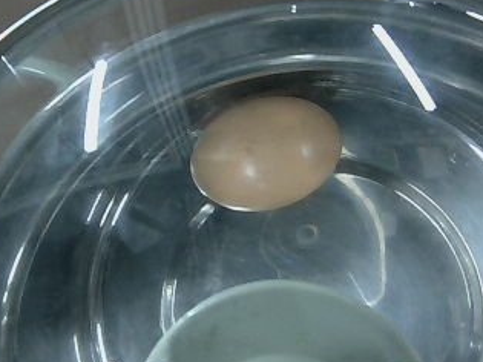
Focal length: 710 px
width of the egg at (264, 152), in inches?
2.2 inches
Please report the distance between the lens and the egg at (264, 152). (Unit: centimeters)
26.0 centimeters
